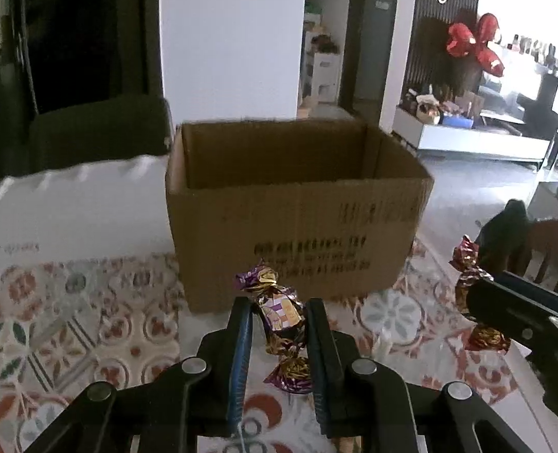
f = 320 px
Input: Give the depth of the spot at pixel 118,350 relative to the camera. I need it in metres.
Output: I'd estimate 0.269 metres.
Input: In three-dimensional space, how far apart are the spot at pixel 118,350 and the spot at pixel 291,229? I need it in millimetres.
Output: roughly 210 millimetres
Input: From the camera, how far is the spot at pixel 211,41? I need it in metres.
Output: Depth: 1.107 metres.
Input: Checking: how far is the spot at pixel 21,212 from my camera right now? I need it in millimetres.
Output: I'd say 433 millimetres.
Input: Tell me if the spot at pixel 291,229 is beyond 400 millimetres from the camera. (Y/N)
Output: N
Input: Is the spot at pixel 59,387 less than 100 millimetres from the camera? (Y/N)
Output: N
